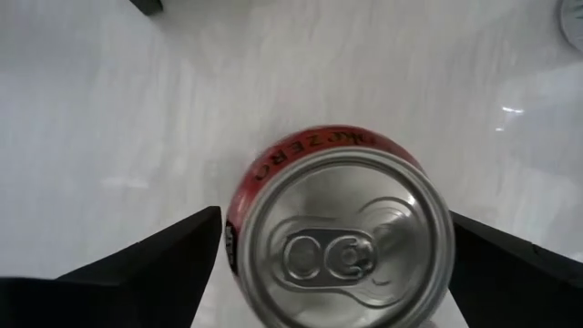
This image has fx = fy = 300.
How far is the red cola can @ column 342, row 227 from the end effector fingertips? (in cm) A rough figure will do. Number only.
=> 3
